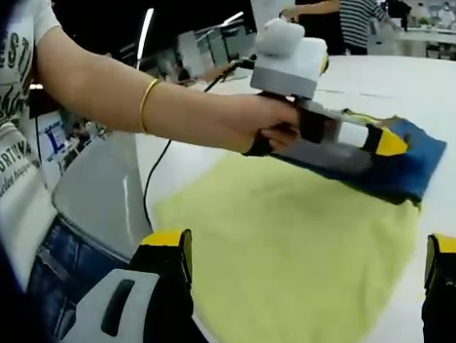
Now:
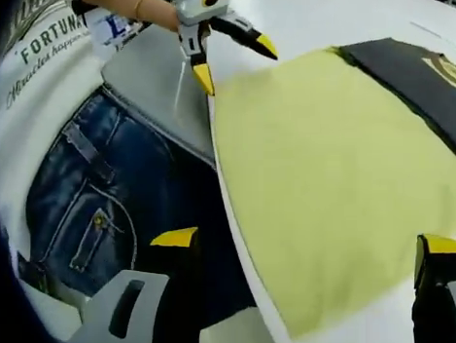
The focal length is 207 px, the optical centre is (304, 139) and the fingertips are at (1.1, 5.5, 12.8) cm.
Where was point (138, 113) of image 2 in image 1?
[91, 240]
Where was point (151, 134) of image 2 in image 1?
[107, 259]
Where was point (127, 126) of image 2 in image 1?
[86, 252]
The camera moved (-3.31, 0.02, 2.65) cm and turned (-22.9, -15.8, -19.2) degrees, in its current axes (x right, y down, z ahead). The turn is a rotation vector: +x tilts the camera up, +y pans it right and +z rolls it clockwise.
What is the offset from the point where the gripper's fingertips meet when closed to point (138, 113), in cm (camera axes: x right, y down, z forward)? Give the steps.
Match in image 1: (91, 240)
Lens distortion: too large to triangulate
Estimated depth: about 16.2 cm
Right of the camera: about -17.3 cm
Down from the camera: about -2.7 cm
Offset = (right, down, depth) - fingertips = (-17.3, -2.7, 16.2) - (1.1, 5.5, 12.8) = (-18.4, -8.2, 3.4) cm
Between the fingers? no
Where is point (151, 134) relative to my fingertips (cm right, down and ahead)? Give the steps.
Match in image 1: (107, 259)
Lens distortion: too large to triangulate
Estimated depth: about 17.3 cm
Right of the camera: about -16.1 cm
Down from the camera: about -0.5 cm
Offset = (right, down, depth) - fingertips = (-16.1, -0.5, 17.3) - (1.1, 5.5, 12.8) = (-17.2, -6.0, 4.5) cm
Between the fingers? no
